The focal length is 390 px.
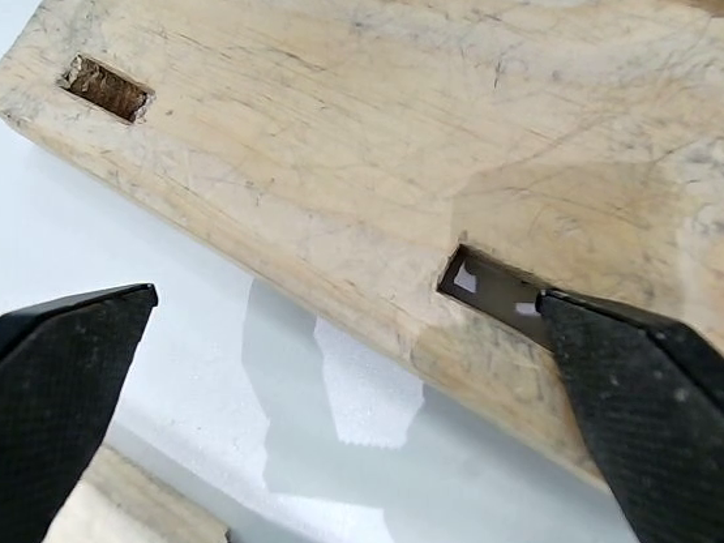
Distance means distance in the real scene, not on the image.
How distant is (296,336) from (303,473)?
4.0cm

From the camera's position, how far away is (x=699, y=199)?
87 millimetres

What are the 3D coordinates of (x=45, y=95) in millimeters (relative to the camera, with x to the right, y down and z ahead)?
(-92, -51, 115)

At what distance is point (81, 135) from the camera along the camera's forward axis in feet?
0.360

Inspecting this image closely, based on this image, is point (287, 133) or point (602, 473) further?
point (287, 133)

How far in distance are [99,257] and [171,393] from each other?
0.055m

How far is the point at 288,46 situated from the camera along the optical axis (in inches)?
4.31

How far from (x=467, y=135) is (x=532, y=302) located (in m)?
0.043

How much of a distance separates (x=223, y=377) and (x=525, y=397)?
8.9cm

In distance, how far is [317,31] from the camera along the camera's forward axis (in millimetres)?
109

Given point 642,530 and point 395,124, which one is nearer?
point 642,530

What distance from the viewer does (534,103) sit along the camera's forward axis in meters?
0.097

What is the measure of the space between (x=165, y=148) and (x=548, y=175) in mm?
98

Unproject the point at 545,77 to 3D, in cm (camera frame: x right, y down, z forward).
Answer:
(4.5, -4.7, 9.7)

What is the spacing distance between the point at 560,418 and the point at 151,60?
0.139 metres

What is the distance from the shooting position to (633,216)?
0.292 ft

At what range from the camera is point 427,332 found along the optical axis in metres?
0.088

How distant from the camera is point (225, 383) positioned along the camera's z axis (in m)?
0.124

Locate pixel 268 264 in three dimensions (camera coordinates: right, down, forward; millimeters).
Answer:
(-23, -2, 96)

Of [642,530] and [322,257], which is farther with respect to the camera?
[322,257]

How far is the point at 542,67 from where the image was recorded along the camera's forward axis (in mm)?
98
